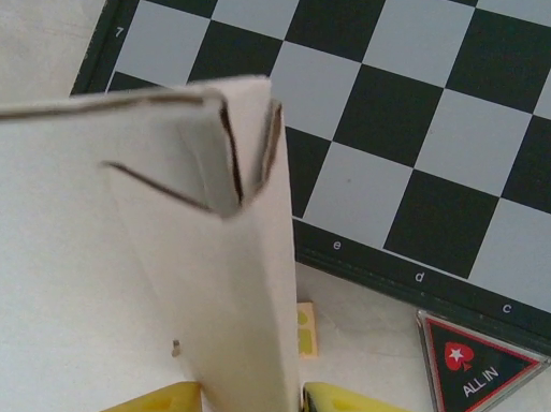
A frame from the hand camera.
Question: Is the gripper to the right or left of the triangular token @ <477, 369> in the image?
[A] right [B] left
Answer: [B] left

Question: Which direction in the image, down or up, should the black-and-white chessboard @ <438, 101> be moved toward the triangular token @ <477, 369>?
[A] up [B] down
Answer: [B] down

Question: The gripper should back off from the black-and-white chessboard @ <438, 101>; which way should it move sideways?
[A] left [B] right
Answer: [A] left

